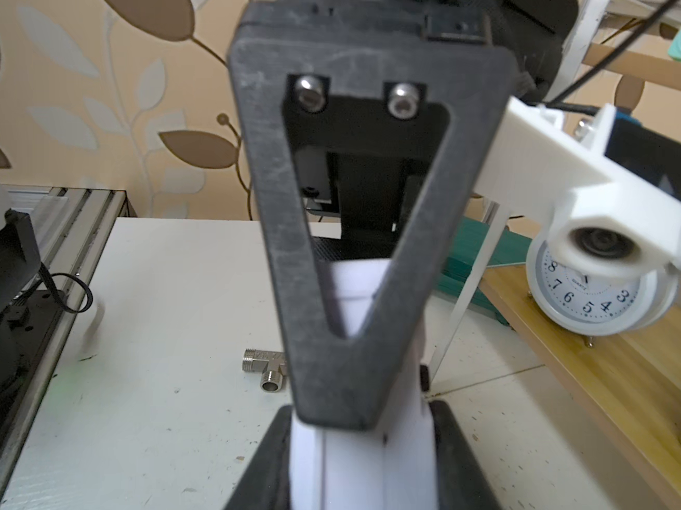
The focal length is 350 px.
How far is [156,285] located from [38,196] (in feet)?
0.84

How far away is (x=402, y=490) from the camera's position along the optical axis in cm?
6.7

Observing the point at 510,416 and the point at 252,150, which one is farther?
the point at 510,416

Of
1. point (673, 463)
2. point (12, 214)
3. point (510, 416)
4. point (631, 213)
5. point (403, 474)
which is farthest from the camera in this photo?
point (510, 416)

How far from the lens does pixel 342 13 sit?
0.249 ft

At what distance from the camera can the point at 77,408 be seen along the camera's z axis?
0.31 m

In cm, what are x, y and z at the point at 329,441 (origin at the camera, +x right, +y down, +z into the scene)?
(-0.2, 3.3, 6.9)

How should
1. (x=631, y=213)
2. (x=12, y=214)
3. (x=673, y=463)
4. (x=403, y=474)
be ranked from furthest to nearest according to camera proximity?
(x=12, y=214)
(x=673, y=463)
(x=631, y=213)
(x=403, y=474)

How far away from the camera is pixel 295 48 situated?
0.07 meters

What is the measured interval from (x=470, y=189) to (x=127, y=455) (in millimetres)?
336

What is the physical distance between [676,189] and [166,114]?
573 millimetres

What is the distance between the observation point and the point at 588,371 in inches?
9.04

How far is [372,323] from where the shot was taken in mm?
67

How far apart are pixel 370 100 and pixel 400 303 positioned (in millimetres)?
39

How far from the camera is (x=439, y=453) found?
6.8cm

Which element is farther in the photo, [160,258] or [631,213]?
[160,258]

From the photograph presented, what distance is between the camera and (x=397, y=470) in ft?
0.22

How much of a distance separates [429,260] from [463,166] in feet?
0.06

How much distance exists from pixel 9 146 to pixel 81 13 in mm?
209

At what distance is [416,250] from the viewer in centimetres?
6.8

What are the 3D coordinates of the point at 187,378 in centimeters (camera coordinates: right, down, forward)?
(-14.4, 10.9, 35.0)

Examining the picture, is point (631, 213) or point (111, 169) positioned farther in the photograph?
point (111, 169)

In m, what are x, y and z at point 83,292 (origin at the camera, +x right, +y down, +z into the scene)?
(-0.282, 0.037, 0.405)
